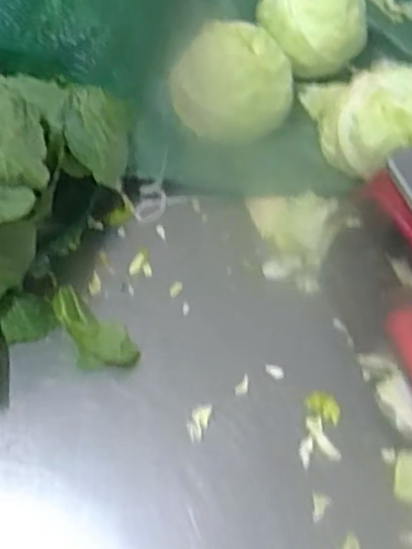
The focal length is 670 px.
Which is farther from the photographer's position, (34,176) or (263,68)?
(263,68)

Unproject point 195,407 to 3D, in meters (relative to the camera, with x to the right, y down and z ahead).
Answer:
(-0.008, 0.097, 0.508)

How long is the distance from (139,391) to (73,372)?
55mm

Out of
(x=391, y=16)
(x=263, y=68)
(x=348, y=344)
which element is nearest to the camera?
(x=348, y=344)

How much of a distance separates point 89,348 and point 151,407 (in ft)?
0.222

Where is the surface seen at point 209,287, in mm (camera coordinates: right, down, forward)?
(3, 11, 577)

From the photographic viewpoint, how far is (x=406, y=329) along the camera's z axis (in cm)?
49.1

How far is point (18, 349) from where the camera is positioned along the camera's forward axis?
0.537 metres

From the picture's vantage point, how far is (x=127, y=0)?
2.166 ft

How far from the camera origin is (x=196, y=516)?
0.467 m

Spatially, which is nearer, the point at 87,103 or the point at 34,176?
the point at 34,176

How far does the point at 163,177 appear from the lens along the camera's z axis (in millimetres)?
632

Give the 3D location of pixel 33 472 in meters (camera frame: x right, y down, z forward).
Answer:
(-0.121, 0.137, 0.483)

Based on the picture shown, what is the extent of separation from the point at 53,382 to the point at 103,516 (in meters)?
0.107

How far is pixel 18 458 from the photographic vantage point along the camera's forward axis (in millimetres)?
487

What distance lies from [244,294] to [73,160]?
18.8 cm

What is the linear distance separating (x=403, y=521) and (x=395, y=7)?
2.098ft

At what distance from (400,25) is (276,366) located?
50.4cm

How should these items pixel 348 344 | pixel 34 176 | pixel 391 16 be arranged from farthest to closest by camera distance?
pixel 391 16
pixel 348 344
pixel 34 176

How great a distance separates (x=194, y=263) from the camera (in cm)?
59.1

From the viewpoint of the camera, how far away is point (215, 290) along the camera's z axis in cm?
57.4

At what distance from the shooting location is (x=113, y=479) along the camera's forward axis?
1.576ft

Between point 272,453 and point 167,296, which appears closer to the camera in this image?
point 272,453
